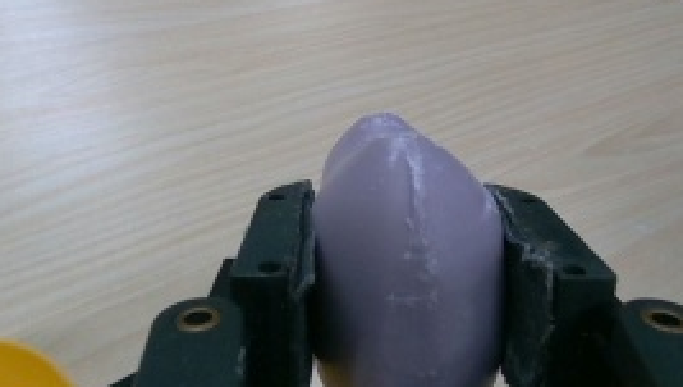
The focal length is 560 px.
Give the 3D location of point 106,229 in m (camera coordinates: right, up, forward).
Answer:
(-0.116, -0.018, 0.277)

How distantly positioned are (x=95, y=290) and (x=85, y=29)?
22.4 cm

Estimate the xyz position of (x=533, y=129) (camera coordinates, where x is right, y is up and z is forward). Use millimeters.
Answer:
(128, 43, 368)

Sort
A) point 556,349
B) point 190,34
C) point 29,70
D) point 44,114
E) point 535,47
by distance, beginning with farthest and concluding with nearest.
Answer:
point 535,47, point 190,34, point 29,70, point 44,114, point 556,349

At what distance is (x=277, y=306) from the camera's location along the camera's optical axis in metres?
0.074

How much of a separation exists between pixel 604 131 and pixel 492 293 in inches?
13.22

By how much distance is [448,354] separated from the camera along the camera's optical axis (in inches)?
3.03

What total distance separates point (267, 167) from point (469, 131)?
0.134 metres

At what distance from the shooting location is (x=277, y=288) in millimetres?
74

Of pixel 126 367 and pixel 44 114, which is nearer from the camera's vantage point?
pixel 126 367

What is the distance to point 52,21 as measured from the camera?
397 mm

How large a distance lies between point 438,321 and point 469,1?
46.4cm

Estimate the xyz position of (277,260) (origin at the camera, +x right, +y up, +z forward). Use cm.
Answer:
(-0.9, -0.9, 7.8)

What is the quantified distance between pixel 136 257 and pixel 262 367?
0.691ft

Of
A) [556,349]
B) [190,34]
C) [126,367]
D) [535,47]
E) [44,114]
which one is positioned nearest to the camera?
[556,349]

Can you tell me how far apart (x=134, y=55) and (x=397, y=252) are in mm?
353

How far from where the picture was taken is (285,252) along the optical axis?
0.080 metres

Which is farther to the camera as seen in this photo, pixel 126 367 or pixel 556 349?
pixel 126 367

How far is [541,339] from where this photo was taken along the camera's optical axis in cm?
7.4

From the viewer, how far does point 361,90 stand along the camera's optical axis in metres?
0.377

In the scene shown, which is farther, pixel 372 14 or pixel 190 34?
pixel 372 14

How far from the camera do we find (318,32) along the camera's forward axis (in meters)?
0.425

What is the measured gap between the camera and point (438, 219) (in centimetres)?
7.9
